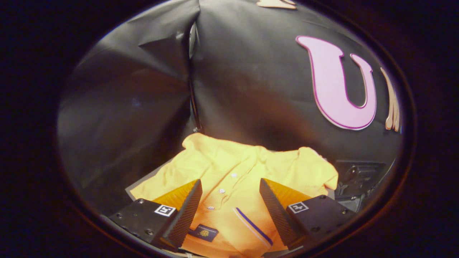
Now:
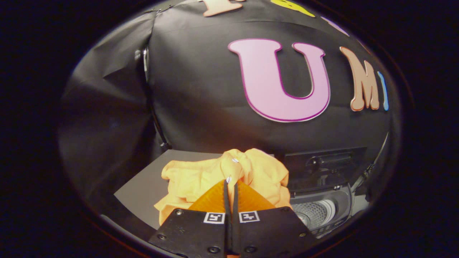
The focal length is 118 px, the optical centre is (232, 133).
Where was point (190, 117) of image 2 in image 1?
[240, 103]
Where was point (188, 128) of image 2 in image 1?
[234, 116]
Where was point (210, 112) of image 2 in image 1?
[267, 101]
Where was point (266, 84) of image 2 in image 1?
[332, 84]
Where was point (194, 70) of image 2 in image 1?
[255, 52]
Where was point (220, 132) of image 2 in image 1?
[273, 126]
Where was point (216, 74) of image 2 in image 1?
[282, 61]
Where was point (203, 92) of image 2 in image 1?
[263, 78]
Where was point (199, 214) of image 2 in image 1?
on the gripper
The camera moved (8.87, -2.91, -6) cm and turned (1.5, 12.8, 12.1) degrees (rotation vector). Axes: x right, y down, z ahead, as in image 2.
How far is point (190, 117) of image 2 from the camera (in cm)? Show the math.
In image 1: (240, 103)
Lens distortion: too large to triangulate
Estimated depth ~ 45.5 cm
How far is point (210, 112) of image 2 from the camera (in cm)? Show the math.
In image 1: (267, 101)
Lens distortion: too large to triangulate
Estimated depth ~ 42.8 cm
